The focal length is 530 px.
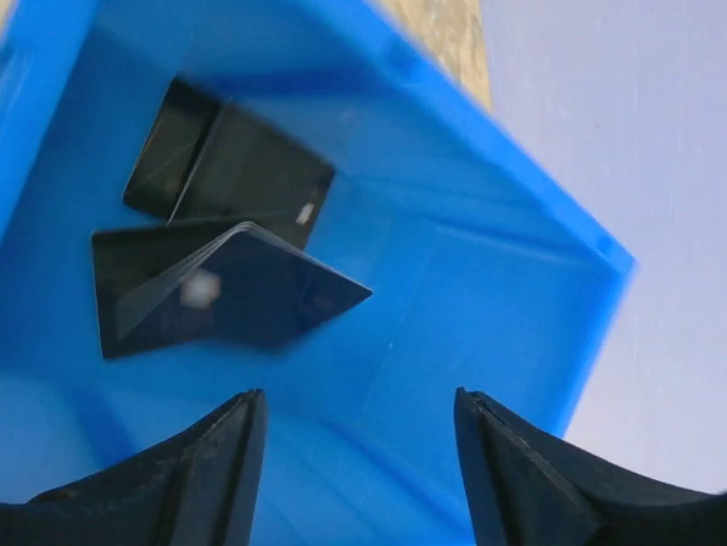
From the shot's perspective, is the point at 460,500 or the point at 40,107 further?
the point at 460,500

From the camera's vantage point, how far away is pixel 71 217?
19.1 centimetres

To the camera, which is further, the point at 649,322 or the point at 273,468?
the point at 649,322

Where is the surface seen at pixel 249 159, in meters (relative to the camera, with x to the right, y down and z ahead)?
(-0.049, -0.049, 0.230)

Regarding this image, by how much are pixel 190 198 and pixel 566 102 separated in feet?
0.77

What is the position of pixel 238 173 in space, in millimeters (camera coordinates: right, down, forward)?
(-54, -43, 228)

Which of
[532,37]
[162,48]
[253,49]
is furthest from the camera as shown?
[532,37]

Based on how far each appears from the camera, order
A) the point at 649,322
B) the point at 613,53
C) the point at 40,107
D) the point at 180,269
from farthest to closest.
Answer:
the point at 649,322
the point at 613,53
the point at 180,269
the point at 40,107

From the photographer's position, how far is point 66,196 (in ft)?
0.62

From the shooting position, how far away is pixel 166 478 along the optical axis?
0.259ft

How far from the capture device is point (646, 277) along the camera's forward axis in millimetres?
337

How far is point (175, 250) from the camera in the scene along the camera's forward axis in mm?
205

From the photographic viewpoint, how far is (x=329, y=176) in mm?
262

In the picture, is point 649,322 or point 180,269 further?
point 649,322

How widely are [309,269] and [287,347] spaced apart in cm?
4.6

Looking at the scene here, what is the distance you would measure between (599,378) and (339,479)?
260 millimetres

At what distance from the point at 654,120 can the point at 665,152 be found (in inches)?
0.77

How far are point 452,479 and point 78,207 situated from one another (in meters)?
0.20

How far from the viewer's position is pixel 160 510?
7.0 cm

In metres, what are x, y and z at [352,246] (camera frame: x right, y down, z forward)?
(-0.006, -0.014, 0.285)

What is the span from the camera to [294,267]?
0.769 feet

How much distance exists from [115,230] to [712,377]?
35.5cm

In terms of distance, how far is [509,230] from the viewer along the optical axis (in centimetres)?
25.4
